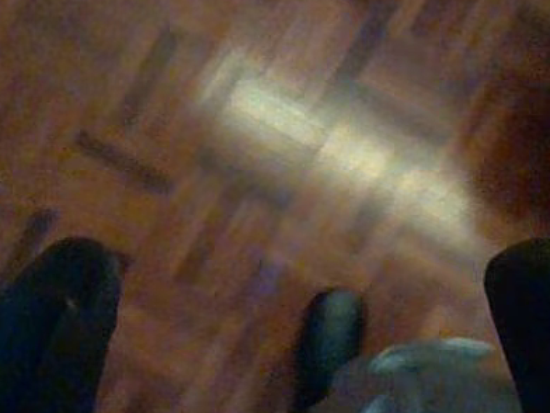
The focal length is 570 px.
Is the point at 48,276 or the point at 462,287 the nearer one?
the point at 48,276

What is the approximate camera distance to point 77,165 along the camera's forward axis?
24.34 inches

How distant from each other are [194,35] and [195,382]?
381mm

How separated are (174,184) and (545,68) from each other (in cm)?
43.9

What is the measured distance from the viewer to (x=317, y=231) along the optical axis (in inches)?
24.82

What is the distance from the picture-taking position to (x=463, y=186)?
25.36 inches

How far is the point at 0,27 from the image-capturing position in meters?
0.622

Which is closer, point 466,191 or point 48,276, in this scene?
point 48,276

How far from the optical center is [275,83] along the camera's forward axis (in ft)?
2.093

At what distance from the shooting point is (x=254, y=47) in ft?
2.095

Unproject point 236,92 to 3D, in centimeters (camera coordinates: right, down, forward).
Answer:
(-4.3, -12.5, 63.4)

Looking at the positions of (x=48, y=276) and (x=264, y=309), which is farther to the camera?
(x=264, y=309)

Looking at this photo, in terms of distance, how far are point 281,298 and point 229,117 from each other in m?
0.207

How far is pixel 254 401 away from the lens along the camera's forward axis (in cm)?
61.6

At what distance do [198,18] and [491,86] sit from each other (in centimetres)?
33.7

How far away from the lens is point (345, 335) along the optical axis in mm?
606

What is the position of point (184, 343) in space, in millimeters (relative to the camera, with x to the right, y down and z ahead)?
(-99, 151, 616)

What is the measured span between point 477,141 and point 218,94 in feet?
0.970

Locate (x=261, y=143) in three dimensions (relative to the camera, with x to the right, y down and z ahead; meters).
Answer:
(-0.015, -0.068, 0.633)

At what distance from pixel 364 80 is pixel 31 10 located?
373mm

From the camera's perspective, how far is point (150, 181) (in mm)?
622
